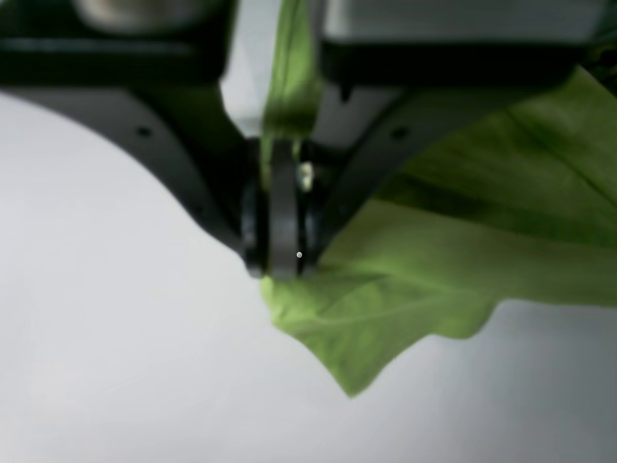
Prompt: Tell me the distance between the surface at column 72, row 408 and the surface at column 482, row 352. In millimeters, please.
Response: Estimated: 264 millimetres.

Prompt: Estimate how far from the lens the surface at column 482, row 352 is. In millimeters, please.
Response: 269 millimetres, roughly.

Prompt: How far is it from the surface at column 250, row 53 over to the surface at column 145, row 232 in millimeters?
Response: Estimated: 118 millimetres.

